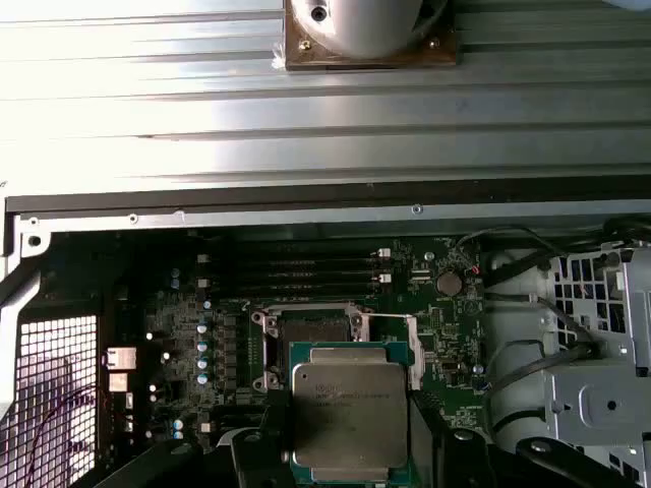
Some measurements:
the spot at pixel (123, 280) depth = 31.8 cm
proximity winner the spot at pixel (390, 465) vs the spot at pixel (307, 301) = The spot at pixel (390, 465)
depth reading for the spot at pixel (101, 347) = 30.6 cm
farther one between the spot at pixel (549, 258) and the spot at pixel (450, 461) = The spot at pixel (549, 258)
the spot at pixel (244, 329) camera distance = 33.7 cm
